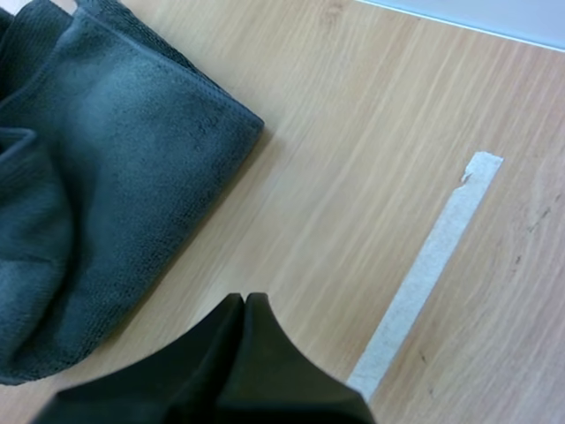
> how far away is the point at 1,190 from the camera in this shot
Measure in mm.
172
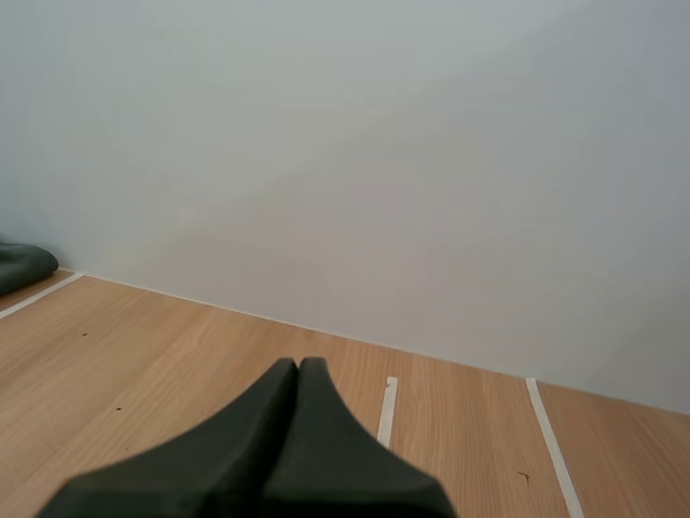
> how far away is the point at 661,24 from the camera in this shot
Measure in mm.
345
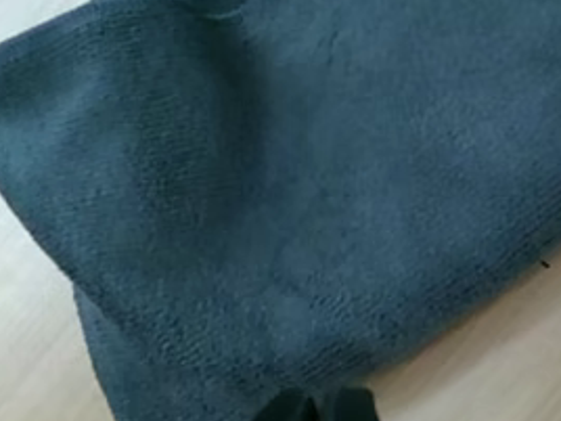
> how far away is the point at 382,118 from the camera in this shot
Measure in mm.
271
